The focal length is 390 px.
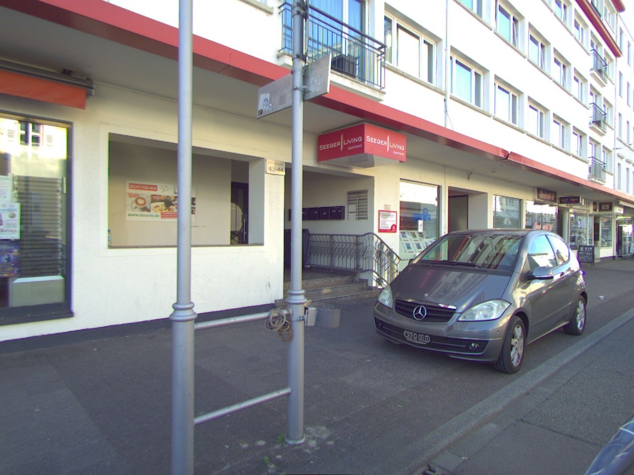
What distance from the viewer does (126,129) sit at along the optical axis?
5.41 m

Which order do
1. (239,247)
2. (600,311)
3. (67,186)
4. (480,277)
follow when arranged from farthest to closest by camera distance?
(600,311) → (239,247) → (67,186) → (480,277)

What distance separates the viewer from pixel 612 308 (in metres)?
8.12

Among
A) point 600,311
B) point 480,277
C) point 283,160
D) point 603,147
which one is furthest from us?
point 603,147

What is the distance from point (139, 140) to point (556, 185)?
53.9ft

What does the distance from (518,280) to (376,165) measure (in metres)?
4.99

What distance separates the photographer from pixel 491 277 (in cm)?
452

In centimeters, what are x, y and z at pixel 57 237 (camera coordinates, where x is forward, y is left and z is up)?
(498, 330, 0)

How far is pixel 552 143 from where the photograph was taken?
671 inches

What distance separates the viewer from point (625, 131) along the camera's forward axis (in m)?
27.0

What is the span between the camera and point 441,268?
4956 millimetres

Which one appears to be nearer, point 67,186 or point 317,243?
point 67,186

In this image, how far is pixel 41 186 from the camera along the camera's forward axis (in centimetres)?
495

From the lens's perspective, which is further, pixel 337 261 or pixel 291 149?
pixel 337 261

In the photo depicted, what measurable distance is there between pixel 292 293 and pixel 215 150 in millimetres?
2949

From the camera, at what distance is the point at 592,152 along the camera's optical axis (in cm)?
2136

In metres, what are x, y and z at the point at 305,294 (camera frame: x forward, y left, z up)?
(7.91, 0.23, -1.10)

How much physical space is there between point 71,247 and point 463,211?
50.3 ft

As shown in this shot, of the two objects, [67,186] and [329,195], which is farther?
[329,195]

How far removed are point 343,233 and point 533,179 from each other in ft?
29.9

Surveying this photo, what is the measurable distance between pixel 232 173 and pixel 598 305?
9.07m

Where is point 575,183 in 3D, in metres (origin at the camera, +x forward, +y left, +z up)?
(15.63, -10.29, 2.07)

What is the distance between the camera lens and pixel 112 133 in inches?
213
